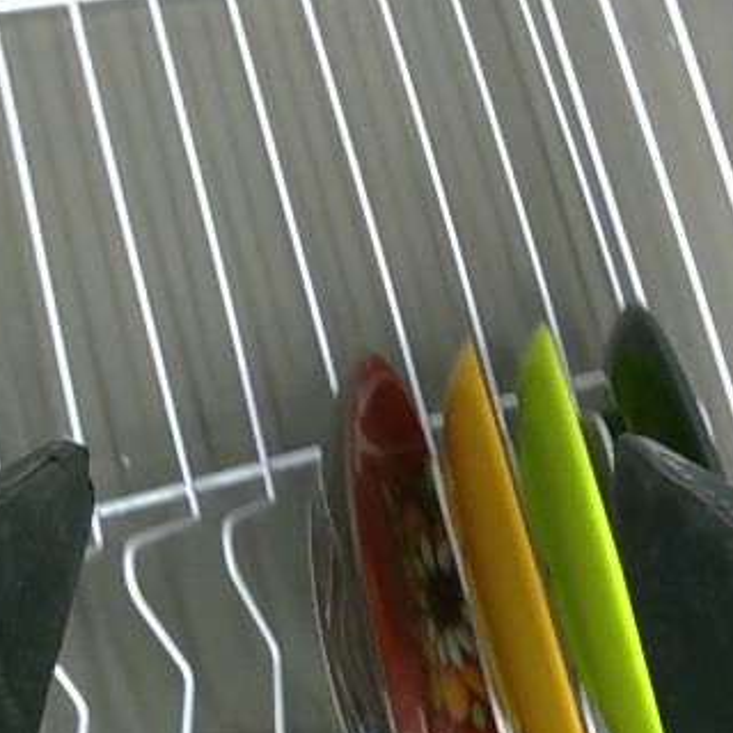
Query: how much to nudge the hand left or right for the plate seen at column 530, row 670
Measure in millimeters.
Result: 43mm right
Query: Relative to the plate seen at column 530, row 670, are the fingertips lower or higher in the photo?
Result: higher
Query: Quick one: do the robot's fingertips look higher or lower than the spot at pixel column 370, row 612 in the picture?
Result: higher
